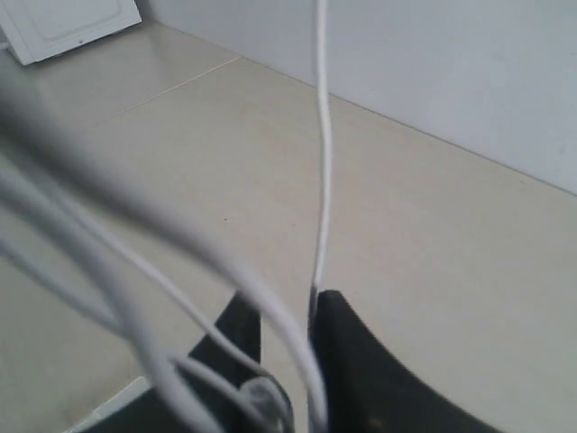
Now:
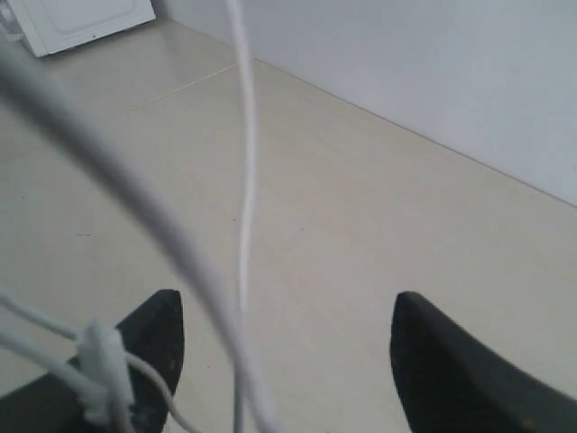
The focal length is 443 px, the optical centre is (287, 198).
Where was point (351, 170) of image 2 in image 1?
[342, 164]
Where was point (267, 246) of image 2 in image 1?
[260, 244]
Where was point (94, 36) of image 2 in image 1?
[80, 42]
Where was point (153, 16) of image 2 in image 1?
[139, 19]
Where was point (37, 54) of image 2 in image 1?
[23, 62]
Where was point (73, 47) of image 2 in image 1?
[60, 53]
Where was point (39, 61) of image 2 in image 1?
[25, 70]
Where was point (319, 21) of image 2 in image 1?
[304, 16]
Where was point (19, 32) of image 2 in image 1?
[4, 40]
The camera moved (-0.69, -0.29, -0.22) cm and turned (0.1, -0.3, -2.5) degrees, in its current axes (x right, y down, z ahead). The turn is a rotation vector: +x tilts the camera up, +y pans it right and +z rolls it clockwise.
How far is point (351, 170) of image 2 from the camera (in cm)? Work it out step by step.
Match in image 1: (342, 164)
Lens distortion: small
Without the rotation = (342, 164) rotated by (-0.1, 0.3, 2.5) degrees = (346, 167)
Disparity in x = 346 - 351 = -5 px, too small to triangulate
Depth by eye: about 56.8 cm
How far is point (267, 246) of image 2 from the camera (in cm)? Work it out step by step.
Match in image 1: (260, 244)
Lens distortion: small
Without the rotation = (260, 244) rotated by (-0.1, 0.3, 2.5) degrees = (260, 244)
Disparity in x = 260 - 267 = -7 px, too small to triangulate
Depth by eye: about 48.6 cm
